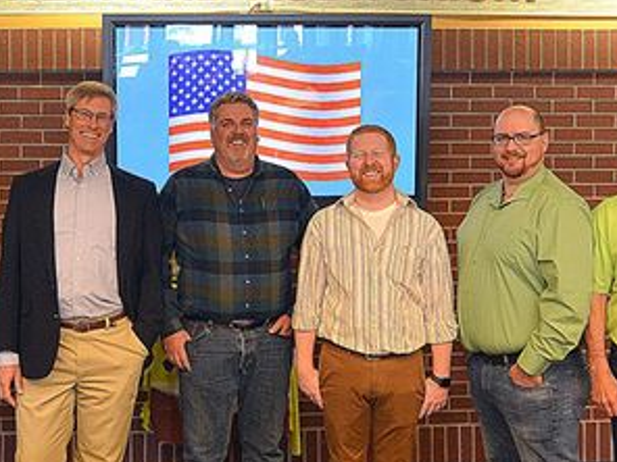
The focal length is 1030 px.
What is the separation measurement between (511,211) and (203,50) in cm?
180

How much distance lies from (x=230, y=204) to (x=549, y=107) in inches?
81.3

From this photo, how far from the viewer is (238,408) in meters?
3.93

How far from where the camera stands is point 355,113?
485 centimetres

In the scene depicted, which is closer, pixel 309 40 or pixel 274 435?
pixel 274 435

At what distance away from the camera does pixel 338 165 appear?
4.84 meters

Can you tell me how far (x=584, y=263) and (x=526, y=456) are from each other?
0.72 metres

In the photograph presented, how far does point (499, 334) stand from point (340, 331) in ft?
1.75

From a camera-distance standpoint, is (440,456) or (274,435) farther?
(440,456)

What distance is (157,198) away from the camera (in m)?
3.81

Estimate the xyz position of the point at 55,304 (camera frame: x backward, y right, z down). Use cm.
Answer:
(-354, -89, 26)

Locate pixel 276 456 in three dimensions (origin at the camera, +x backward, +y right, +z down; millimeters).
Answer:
(-3938, -124, 867)

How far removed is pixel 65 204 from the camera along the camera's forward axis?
3.62 meters

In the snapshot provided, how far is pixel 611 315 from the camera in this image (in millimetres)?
3672

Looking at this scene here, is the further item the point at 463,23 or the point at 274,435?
the point at 463,23

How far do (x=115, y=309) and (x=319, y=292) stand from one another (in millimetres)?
738

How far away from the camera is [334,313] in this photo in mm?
3585

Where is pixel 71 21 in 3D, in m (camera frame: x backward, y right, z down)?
(-4.79, -1.11, -0.99)

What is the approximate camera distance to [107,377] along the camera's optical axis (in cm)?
365

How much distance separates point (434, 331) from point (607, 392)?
0.60 metres

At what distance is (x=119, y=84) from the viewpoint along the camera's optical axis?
4.65m
